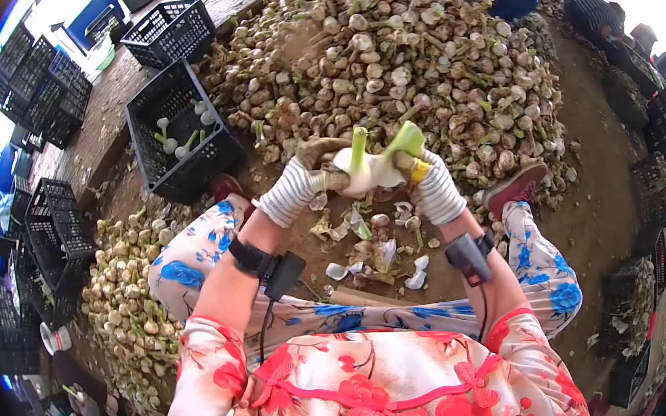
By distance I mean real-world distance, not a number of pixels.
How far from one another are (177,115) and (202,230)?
24.93 inches

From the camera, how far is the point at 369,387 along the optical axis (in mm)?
187

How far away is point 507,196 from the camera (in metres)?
0.57

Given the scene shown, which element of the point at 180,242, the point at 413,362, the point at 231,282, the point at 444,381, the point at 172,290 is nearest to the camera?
the point at 444,381

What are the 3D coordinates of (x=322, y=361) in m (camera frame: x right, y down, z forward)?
(-0.011, 0.151, 0.212)

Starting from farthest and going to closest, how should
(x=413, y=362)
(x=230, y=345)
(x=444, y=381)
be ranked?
(x=230, y=345)
(x=413, y=362)
(x=444, y=381)

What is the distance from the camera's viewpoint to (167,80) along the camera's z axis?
740mm

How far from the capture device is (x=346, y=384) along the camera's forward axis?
0.18m

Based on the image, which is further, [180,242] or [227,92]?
[227,92]

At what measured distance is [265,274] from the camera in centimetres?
31.8

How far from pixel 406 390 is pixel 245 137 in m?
0.83

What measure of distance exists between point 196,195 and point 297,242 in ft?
1.24

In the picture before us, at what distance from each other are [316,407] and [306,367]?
5.6 centimetres

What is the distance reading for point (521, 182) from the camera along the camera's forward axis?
54.6cm

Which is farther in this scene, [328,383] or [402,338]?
[402,338]

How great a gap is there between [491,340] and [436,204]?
0.20 metres

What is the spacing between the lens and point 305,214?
746mm

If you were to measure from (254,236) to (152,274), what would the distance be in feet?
0.71

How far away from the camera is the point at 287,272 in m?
0.32

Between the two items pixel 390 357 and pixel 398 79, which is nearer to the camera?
pixel 390 357

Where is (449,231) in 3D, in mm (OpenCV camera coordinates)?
(164, 35, 323)

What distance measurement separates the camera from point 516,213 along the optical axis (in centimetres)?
52.3

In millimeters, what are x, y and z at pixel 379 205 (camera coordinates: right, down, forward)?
(139, -8, 735)
